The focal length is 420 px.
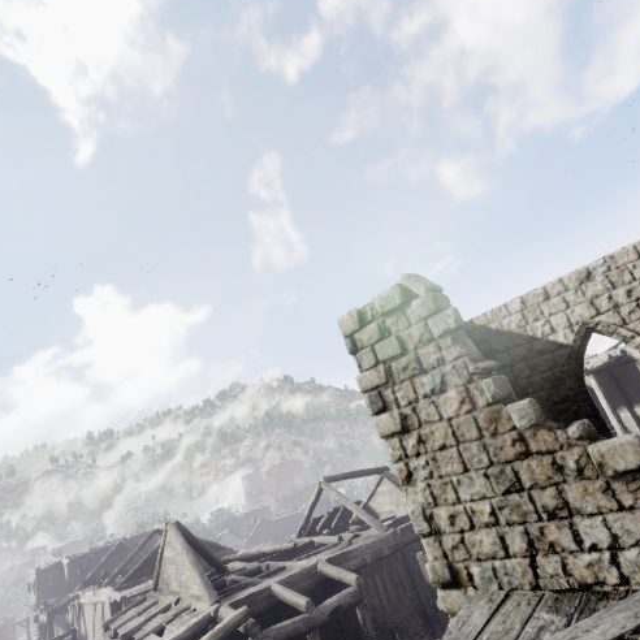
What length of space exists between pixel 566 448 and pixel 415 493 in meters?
2.50

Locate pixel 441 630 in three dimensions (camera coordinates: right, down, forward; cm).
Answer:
(538, 1406, 1956)

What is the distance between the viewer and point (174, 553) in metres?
18.5

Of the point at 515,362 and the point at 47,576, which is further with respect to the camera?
the point at 47,576

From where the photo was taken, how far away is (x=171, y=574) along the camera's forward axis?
62.7 ft

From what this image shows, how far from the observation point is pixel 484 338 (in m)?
12.3

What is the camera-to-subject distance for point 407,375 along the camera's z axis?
754cm

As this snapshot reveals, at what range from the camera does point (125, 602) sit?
961 inches

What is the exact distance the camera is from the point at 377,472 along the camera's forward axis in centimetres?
2740

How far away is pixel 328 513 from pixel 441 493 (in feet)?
72.2

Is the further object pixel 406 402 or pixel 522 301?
pixel 522 301

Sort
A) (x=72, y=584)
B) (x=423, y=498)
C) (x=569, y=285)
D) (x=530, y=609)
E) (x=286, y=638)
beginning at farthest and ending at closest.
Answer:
(x=72, y=584) → (x=286, y=638) → (x=569, y=285) → (x=423, y=498) → (x=530, y=609)

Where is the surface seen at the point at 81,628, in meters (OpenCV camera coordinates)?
(-18.44, 23.82, 30.69)

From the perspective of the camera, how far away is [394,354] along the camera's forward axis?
25.1ft

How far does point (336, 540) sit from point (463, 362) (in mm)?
20470

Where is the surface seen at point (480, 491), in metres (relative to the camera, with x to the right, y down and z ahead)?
(2.43, 2.64, 6.69)

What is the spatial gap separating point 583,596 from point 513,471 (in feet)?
5.22

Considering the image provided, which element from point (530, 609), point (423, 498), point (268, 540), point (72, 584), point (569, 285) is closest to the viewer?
point (530, 609)

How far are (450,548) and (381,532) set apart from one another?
1583cm

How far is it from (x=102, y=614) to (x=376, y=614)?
2016 cm

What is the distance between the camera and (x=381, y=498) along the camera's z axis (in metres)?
27.8

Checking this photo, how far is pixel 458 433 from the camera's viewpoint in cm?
693
